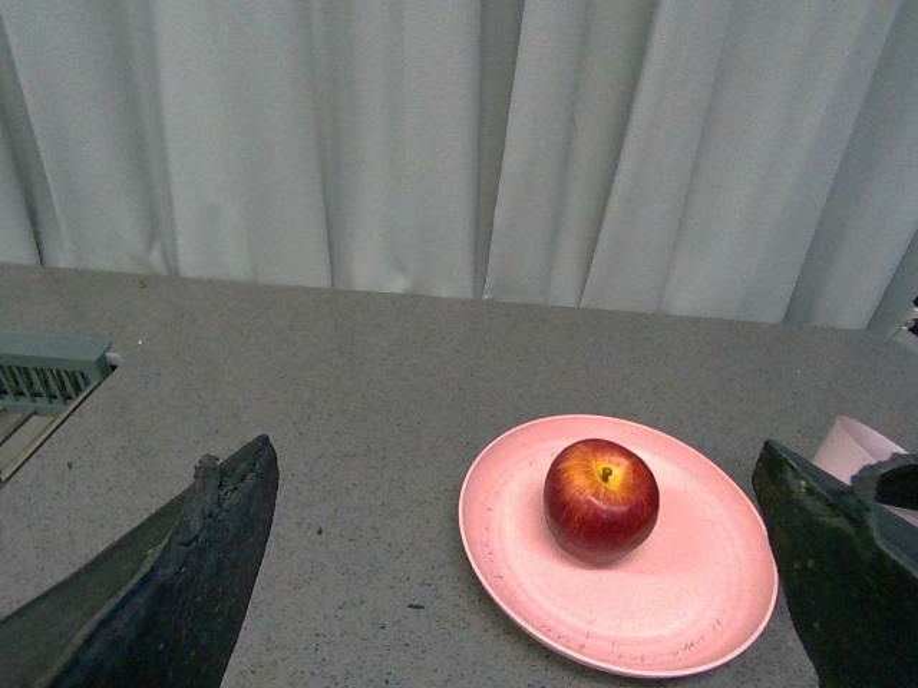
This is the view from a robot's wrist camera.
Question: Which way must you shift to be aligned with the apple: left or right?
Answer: Right

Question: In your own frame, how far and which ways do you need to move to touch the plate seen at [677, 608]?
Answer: 13.8 cm right, 27.5 cm down, 16.7 cm forward

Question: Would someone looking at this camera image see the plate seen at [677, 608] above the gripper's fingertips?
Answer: No

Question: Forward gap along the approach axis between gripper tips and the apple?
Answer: 20.3 cm

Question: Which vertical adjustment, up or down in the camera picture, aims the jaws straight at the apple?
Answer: Down

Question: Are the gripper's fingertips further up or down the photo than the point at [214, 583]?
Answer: Up

